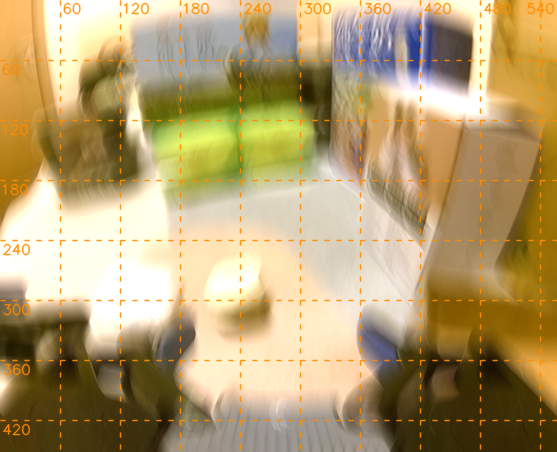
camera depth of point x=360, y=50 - 374 mm
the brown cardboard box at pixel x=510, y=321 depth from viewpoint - 186 mm
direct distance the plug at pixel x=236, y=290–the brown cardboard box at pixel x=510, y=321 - 235 mm
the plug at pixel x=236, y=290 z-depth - 235 mm
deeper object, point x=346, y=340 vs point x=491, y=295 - point x=346, y=340
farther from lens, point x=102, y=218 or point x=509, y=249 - point x=102, y=218
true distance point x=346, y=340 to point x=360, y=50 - 386 mm
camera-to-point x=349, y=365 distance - 211 mm
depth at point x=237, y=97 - 461 mm
